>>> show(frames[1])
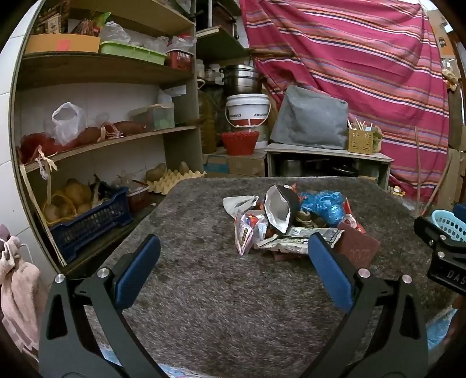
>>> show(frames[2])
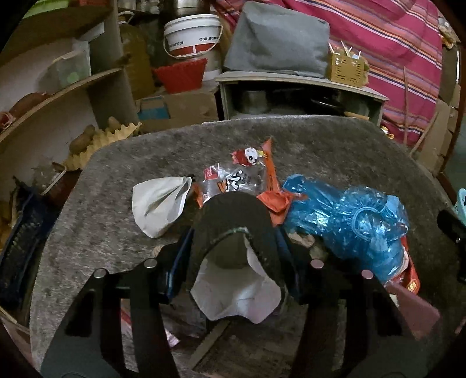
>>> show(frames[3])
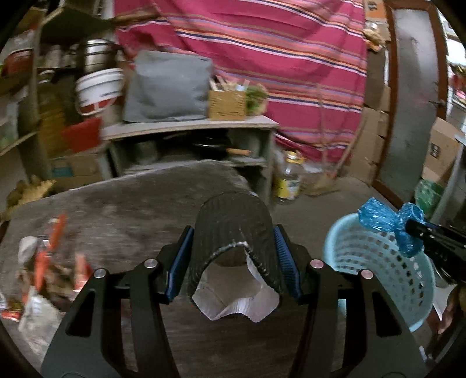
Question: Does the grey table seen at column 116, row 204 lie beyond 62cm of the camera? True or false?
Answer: False

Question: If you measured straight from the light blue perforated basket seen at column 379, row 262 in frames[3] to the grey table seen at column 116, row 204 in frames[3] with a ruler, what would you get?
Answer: 58.1cm

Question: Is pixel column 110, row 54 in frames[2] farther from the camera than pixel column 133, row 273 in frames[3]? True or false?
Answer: True

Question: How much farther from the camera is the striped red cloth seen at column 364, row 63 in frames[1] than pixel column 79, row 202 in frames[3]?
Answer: 50.5cm

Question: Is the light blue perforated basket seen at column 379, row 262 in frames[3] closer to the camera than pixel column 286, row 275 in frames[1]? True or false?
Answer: False

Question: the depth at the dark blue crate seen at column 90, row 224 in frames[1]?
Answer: 40.5cm

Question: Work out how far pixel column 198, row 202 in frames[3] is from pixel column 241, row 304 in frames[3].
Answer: 24.7cm

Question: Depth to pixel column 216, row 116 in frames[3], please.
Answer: 71.2cm

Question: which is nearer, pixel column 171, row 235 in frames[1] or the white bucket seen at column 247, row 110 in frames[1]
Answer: Pixel column 171, row 235 in frames[1]

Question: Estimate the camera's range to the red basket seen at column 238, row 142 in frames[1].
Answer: 95.2cm

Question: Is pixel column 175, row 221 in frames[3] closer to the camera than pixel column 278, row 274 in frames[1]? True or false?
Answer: False

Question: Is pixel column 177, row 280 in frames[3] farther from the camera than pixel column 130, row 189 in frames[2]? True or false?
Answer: False

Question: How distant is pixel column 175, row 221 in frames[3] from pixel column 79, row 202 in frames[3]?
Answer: 26.2cm

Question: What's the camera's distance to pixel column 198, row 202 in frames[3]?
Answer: 32.3cm

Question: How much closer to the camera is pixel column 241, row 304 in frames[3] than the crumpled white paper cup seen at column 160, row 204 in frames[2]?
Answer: 9.3cm

